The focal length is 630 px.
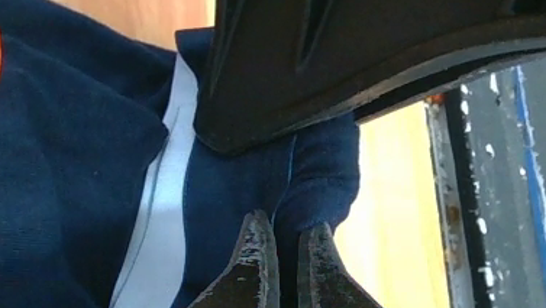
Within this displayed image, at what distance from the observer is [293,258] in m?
0.118

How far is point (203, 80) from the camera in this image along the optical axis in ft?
0.493

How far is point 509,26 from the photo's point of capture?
0.306 feet

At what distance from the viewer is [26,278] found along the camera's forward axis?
12.5cm

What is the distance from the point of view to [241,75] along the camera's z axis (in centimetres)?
14.2

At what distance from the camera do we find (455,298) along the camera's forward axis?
274 millimetres

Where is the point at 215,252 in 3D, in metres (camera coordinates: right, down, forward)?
(-0.014, 0.023, 0.149)

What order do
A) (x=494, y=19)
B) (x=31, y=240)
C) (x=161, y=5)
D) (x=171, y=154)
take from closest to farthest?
1. (x=494, y=19)
2. (x=31, y=240)
3. (x=171, y=154)
4. (x=161, y=5)

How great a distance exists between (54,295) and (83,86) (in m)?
0.046

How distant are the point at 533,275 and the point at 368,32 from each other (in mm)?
248

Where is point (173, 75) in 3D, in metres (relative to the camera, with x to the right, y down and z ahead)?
(-0.025, -0.020, 0.161)

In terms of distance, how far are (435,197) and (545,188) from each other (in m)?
0.108

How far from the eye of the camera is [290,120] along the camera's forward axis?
135 millimetres

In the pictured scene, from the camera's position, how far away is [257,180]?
14.9 centimetres

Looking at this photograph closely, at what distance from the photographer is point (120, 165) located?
146mm

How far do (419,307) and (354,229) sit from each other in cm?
4.7

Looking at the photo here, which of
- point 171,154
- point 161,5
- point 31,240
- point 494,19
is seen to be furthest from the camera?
point 161,5

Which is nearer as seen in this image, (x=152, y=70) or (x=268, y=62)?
(x=268, y=62)

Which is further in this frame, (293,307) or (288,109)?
(288,109)

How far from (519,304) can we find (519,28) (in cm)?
24.5

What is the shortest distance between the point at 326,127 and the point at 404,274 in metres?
0.116

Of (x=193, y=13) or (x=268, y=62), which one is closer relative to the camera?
(x=268, y=62)

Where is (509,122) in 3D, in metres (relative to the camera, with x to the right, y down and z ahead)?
(0.129, -0.017, 0.338)
